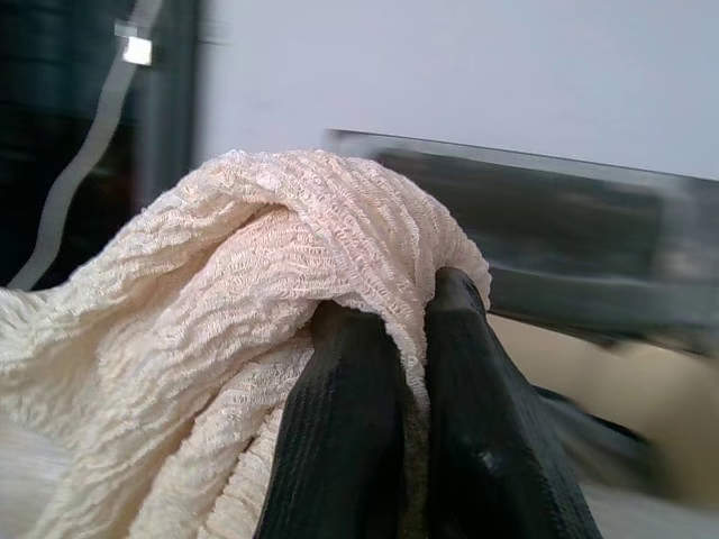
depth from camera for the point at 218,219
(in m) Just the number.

0.086

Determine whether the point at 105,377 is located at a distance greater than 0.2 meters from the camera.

no

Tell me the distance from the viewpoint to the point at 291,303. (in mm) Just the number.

75

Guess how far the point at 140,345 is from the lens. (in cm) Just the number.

9.2

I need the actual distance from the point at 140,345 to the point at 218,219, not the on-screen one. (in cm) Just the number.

3.1

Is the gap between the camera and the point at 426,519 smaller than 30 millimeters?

no

